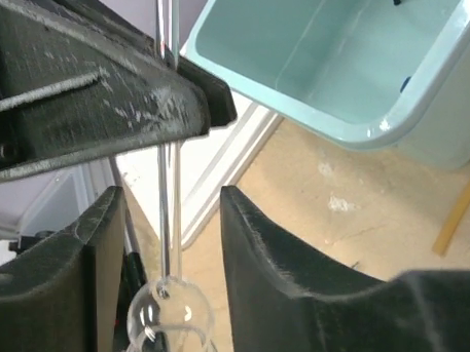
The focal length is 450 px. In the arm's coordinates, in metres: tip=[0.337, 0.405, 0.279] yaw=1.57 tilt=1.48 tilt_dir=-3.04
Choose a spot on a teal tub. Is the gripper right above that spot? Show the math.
Teal tub: at (388, 75)
Spot straight below the gripper: (172, 192)
Error right in the picture: about 0.007 m
Error up in the picture: about 0.188 m
Picture right, in the arm's axes = (cos(yaw), sin(yaw)) = (cos(1.57), sin(1.57)) = (0.001, 1.000)
Picture up, in the arm's axes = (-sin(yaw), cos(yaw)) = (-1.000, 0.001)
Move = error right * picture right + error up * picture up = 0.007 * (0.001, 1.000) + 0.188 * (-1.000, 0.001) = (-0.188, 0.007) m
Goal = tip + move = (0.337, 0.405) + (-0.188, 0.007) = (0.149, 0.412) m
Length of the move = sqrt((-0.188)^2 + 0.007^2) = 0.188 m
Lined up (within 0.02 m)? 0.188 >= 0.02, so no
